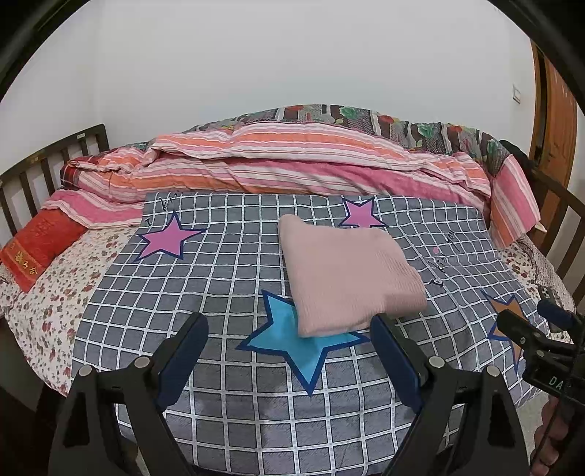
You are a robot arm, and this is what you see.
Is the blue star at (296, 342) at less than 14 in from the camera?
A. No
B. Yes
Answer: B. Yes
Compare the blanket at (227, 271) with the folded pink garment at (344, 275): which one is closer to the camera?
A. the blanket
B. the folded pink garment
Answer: B. the folded pink garment
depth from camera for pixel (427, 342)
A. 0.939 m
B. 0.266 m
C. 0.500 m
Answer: B. 0.266 m
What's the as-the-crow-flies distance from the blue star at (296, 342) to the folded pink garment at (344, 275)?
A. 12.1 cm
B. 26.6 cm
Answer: A. 12.1 cm
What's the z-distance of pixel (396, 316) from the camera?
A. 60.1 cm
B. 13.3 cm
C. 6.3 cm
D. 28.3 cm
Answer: D. 28.3 cm
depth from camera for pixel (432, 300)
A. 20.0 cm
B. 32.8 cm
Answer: B. 32.8 cm
